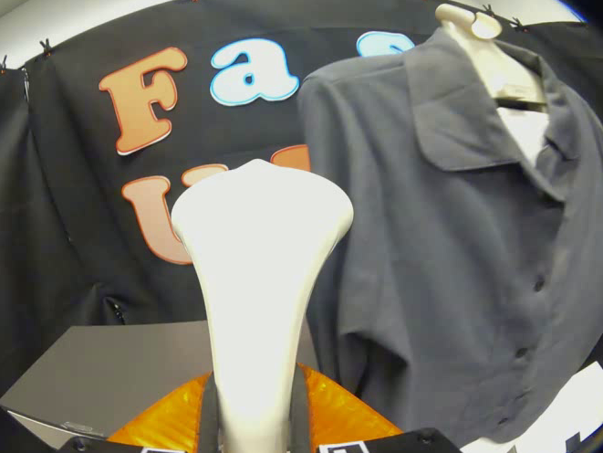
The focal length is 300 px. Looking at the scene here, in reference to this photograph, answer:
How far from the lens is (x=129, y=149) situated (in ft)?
2.478

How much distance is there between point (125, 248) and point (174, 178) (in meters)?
0.353

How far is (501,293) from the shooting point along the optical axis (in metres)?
0.231

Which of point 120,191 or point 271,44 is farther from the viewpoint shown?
point 120,191

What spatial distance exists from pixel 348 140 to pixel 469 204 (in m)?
0.114

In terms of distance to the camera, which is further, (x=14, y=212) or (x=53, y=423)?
(x=14, y=212)

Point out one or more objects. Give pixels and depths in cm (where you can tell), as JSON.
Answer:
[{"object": "grey button-up shirt", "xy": [464, 247], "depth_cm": 22.5}, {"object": "pale mannequin bust", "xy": [487, 56]}, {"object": "white garment steamer", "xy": [256, 275], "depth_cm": 12.1}]

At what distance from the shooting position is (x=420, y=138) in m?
0.213

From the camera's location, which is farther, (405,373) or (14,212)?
(14,212)

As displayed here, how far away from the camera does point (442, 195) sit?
21.8cm

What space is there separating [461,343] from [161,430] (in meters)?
0.267

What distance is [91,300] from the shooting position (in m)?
0.838

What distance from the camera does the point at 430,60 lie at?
20.5 centimetres

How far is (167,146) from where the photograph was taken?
0.771 meters

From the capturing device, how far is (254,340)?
0.112 meters

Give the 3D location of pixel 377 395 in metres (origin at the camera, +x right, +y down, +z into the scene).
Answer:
(0.081, 0.182, 0.237)

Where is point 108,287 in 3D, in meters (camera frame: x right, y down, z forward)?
(-0.696, 0.245, 0.898)

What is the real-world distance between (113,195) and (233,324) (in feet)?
2.983
